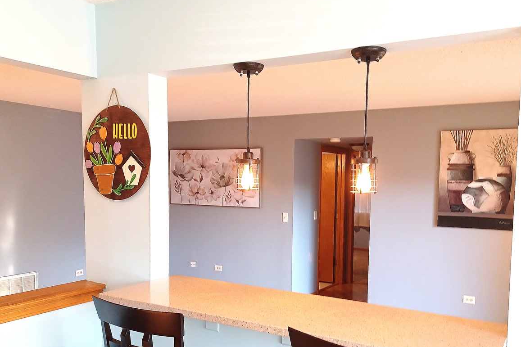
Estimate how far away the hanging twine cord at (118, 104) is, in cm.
225.9
